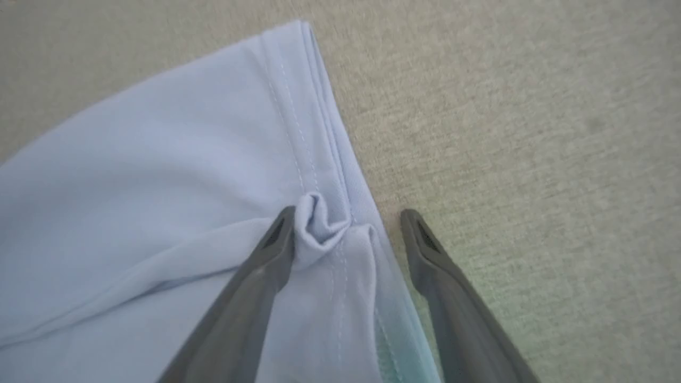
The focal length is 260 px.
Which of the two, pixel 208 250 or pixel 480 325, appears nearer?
pixel 480 325

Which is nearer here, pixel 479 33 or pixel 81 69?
pixel 479 33

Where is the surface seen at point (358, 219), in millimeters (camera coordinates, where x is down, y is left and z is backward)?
(11, -7, -102)

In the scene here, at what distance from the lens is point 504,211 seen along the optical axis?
95 mm

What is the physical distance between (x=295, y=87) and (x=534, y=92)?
3.74 inches

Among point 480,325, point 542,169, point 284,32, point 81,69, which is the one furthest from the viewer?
point 81,69

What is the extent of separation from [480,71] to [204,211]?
13.0cm

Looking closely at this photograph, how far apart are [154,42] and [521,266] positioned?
20.6cm

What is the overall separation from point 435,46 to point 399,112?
33 mm

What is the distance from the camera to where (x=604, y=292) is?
0.087 m

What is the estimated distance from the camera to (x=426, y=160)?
10.2 cm

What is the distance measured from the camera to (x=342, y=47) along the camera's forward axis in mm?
117

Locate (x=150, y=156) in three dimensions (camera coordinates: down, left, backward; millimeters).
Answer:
(-16, 89, -121)

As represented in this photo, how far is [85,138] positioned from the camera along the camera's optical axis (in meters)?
0.126

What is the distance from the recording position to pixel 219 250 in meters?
0.107

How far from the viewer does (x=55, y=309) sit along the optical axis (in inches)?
4.77

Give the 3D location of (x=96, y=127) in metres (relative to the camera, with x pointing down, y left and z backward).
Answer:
(-0.032, 0.123, -0.127)

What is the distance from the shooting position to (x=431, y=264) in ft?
0.257

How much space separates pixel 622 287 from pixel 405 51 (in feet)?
0.390

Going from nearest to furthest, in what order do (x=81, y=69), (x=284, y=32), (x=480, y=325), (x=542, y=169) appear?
(x=480, y=325)
(x=542, y=169)
(x=284, y=32)
(x=81, y=69)

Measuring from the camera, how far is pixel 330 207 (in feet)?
0.339
